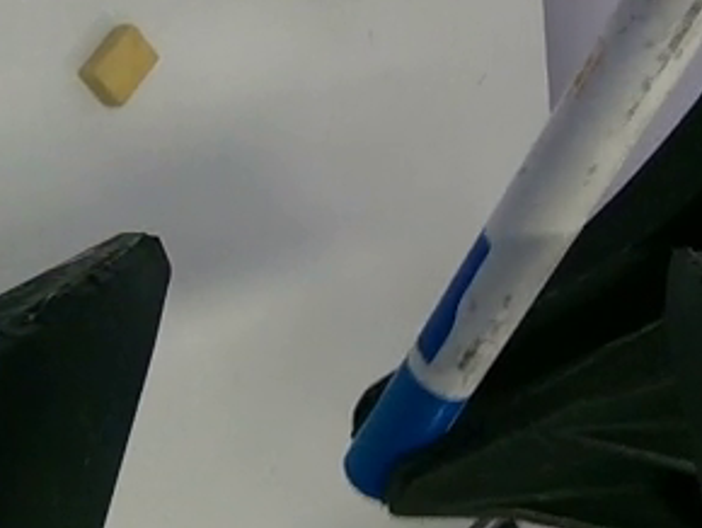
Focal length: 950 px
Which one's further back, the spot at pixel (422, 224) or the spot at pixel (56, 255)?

the spot at pixel (422, 224)

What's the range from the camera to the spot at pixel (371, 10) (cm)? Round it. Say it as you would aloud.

sixty centimetres

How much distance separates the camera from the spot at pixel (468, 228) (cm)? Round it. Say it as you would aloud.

seventy-two centimetres

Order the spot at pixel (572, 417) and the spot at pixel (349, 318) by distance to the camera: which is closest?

the spot at pixel (572, 417)

